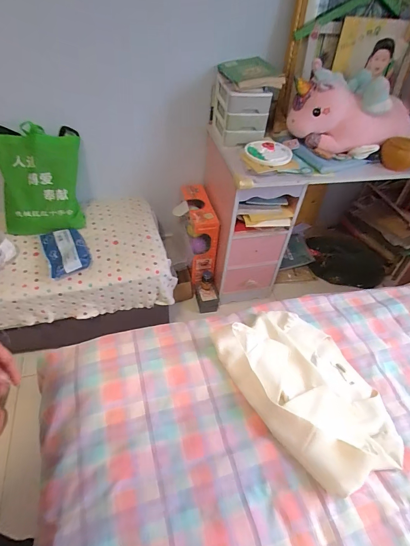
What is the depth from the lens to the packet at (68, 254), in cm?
118.7
